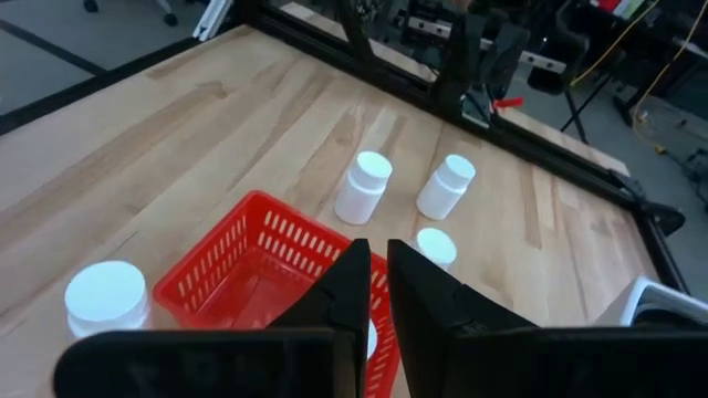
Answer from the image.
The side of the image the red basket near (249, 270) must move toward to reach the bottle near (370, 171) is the right.
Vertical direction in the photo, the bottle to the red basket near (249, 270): down.
